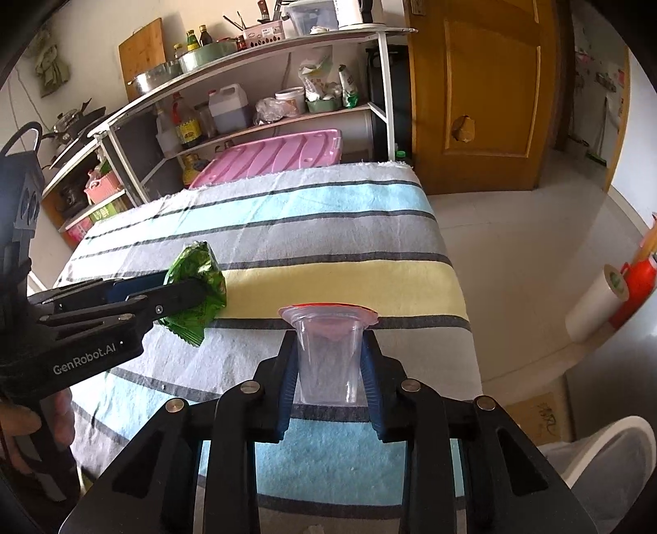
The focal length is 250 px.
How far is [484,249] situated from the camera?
2.637 feet

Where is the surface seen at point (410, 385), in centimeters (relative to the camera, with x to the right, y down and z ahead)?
(2.8, 3.6, 7.5)

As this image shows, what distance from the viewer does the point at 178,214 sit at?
0.873 feet

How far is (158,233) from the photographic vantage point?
25.0 cm

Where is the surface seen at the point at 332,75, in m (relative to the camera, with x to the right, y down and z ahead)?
(0.024, -0.808, 0.784)

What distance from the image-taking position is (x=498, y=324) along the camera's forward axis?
624 millimetres

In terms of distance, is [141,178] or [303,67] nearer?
[303,67]

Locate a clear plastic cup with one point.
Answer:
(329, 370)

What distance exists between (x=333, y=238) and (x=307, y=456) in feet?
0.487

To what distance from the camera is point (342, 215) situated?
208 mm

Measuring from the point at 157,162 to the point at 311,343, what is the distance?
4.035ft

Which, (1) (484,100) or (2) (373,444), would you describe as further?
(1) (484,100)

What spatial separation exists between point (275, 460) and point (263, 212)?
20.4 centimetres

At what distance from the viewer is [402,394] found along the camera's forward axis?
7.2cm

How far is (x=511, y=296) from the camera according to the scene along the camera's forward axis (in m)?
0.669

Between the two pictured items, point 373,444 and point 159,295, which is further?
point 159,295

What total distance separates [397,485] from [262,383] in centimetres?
7.9

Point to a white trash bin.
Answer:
[608,448]

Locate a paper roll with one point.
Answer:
(596, 304)

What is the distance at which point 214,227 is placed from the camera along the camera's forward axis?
231mm
